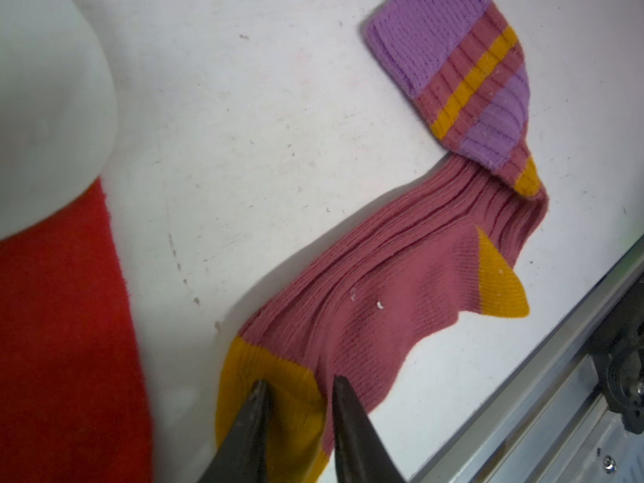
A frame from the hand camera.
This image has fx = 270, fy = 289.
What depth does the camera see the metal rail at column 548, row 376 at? 181 millimeters.
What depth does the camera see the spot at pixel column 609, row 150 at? 225 millimeters.
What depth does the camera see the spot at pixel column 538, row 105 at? 191 millimeters.
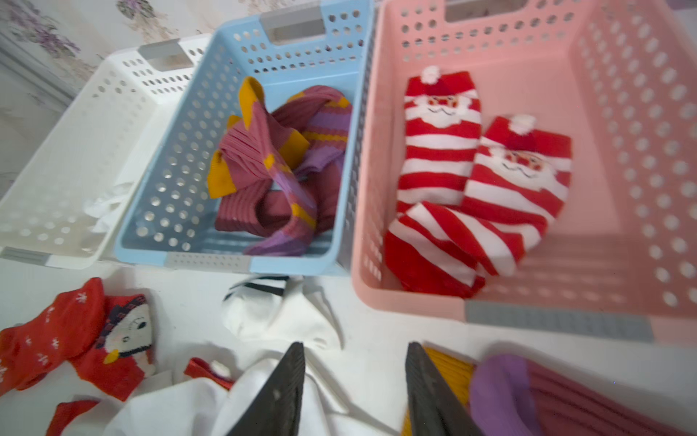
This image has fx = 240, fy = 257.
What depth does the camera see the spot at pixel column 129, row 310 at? 261 millimeters.
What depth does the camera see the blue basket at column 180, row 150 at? 270 millimeters.
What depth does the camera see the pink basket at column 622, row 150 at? 201 millimeters.
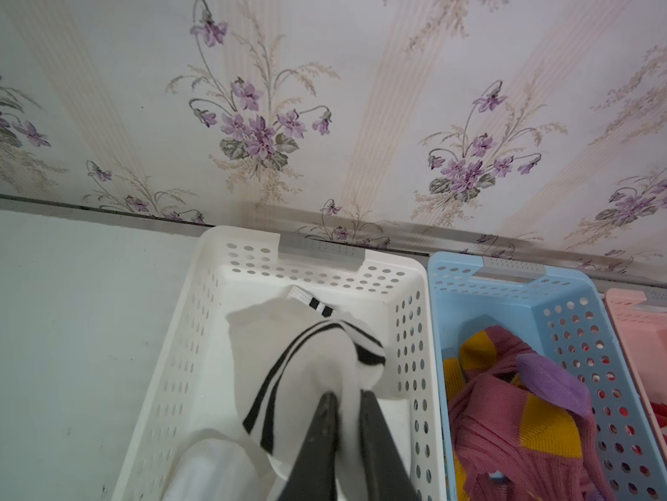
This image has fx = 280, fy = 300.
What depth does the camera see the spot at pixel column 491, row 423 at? 246 millimeters.
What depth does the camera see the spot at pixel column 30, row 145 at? 269 millimeters.
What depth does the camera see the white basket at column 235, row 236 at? 249 millimeters.
